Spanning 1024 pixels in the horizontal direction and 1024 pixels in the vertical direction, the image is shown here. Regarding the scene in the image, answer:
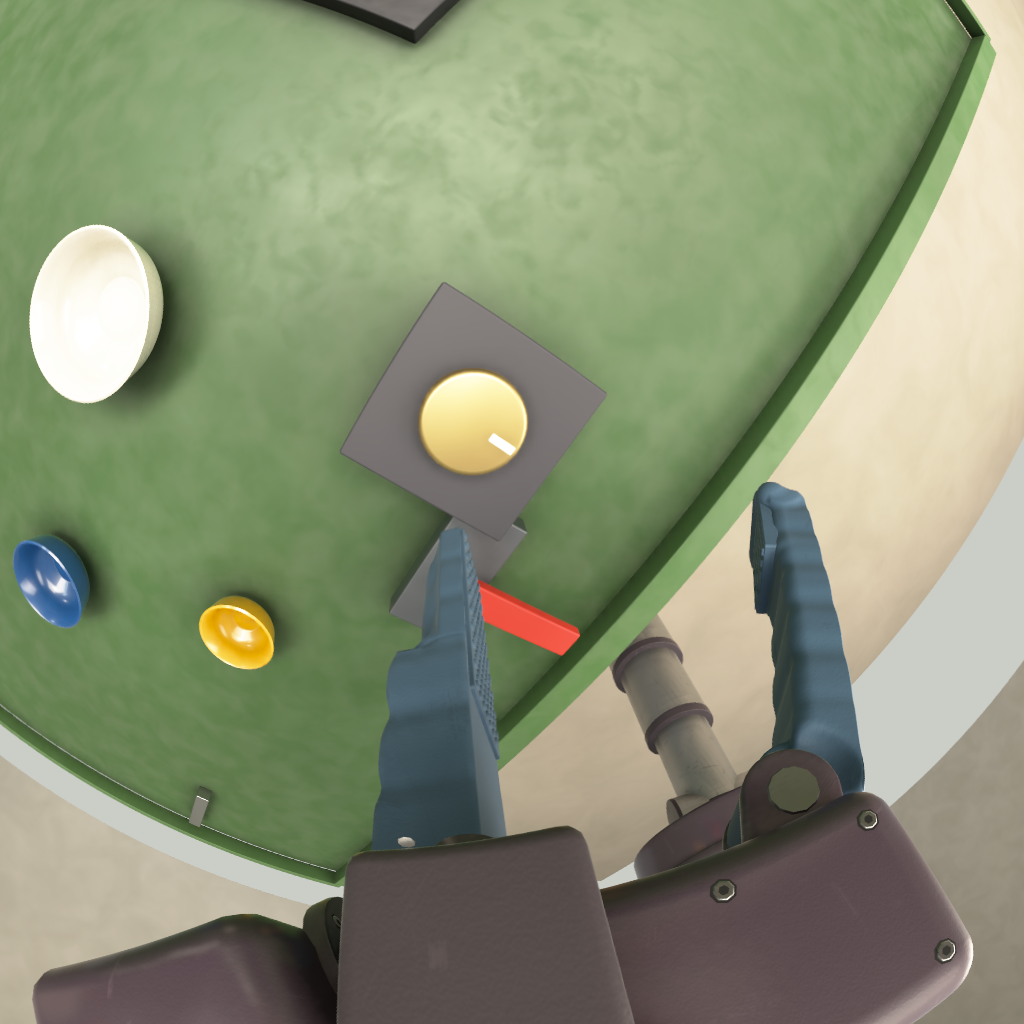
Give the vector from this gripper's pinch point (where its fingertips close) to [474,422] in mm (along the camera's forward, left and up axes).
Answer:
(91, 7, 77)

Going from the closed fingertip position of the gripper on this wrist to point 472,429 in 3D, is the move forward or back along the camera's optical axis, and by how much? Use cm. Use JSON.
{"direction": "forward", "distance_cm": 9.3}

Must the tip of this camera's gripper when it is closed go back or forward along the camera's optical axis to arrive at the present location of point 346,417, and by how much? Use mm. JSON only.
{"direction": "forward", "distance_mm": 161}

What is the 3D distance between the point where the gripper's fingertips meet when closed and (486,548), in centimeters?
18.5

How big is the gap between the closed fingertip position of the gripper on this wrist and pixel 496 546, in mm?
185

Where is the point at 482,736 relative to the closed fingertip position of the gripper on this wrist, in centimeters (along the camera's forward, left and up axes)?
(-8.8, -0.9, -3.7)

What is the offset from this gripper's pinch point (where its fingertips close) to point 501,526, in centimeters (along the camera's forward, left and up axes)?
(13.6, -0.9, 1.1)

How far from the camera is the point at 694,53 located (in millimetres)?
254

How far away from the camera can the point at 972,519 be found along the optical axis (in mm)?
1717

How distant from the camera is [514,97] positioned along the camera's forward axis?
26.9 centimetres

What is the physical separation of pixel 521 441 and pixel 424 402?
0.218ft

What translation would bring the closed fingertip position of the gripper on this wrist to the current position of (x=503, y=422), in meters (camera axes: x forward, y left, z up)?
(0.094, -0.011, 0.077)

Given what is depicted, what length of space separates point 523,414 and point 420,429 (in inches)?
2.57

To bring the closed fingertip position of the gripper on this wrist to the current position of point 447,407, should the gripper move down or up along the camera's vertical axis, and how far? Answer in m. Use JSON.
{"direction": "up", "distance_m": 0.085}

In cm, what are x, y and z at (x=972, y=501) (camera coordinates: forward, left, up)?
(166.1, -240.0, 5.5)

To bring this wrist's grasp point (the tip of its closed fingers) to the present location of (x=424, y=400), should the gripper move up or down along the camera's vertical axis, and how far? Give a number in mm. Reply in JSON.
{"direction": "up", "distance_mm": 90}

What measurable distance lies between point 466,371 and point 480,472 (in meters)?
0.066

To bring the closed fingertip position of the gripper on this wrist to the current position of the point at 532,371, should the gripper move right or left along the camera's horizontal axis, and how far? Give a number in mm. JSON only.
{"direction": "right", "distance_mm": 29}

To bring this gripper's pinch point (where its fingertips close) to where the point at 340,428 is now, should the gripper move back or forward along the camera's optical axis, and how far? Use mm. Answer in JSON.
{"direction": "forward", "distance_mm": 164}

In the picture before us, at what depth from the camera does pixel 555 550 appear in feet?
1.443
